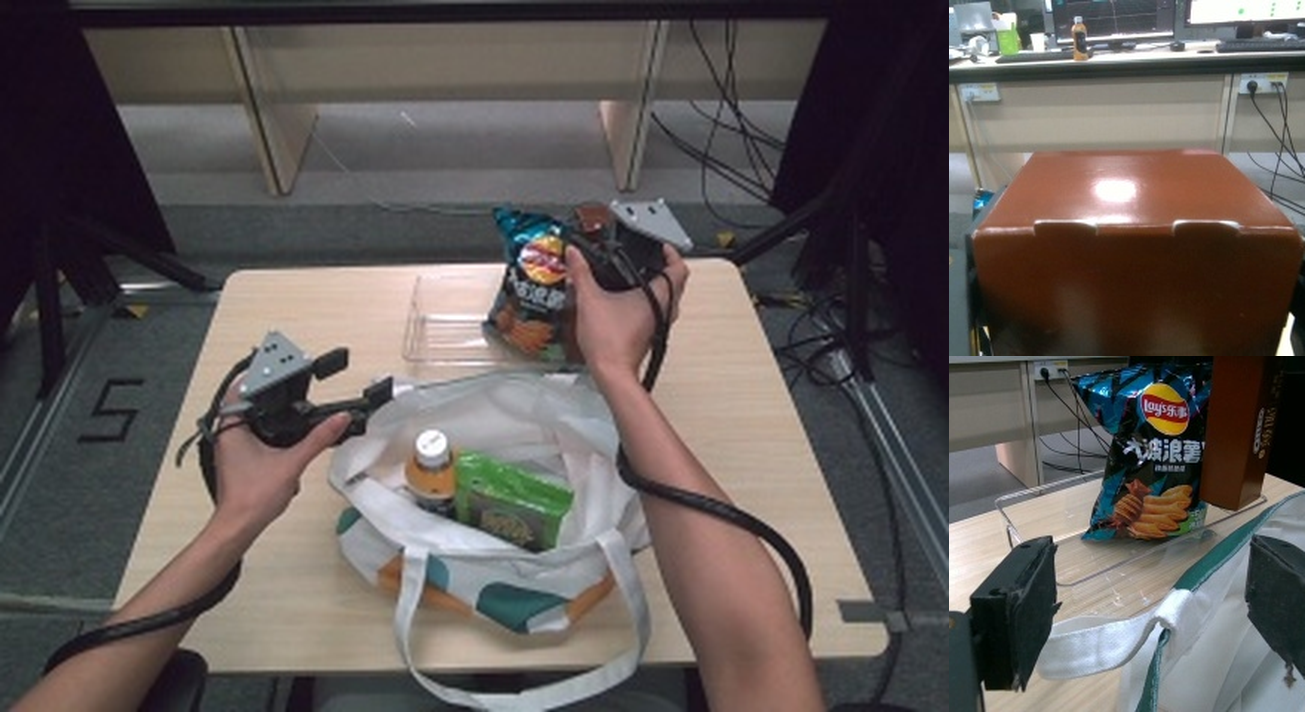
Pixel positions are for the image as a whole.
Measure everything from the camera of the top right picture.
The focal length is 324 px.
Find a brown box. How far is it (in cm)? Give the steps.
Pixel: (1139, 245)
Edge pixels: (973, 253), (1302, 253)
Size in the image = 1302 − 973 = 329 px
Physical size ≈ 6.9 cm
Depth = focal length × physical size ÷ size in the image = 324 × 6.9 ÷ 329 = 6.8 cm
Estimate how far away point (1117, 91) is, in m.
1.336
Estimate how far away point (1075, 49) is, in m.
1.296
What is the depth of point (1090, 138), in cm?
144.9
